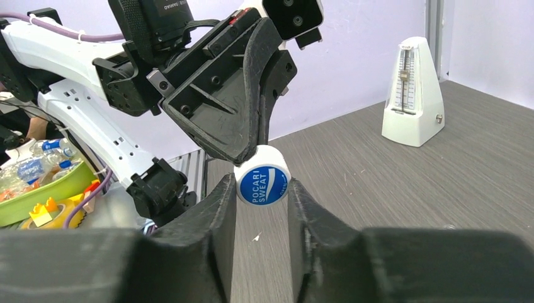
Question: Hey, how wide's the white bottle cap in mm? Return JSON.
Answer: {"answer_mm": 30}

Question: Tell me the distance from the camera to the white bottle cap. Report lengths in mm. Return JSON.
Answer: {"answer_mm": 135}

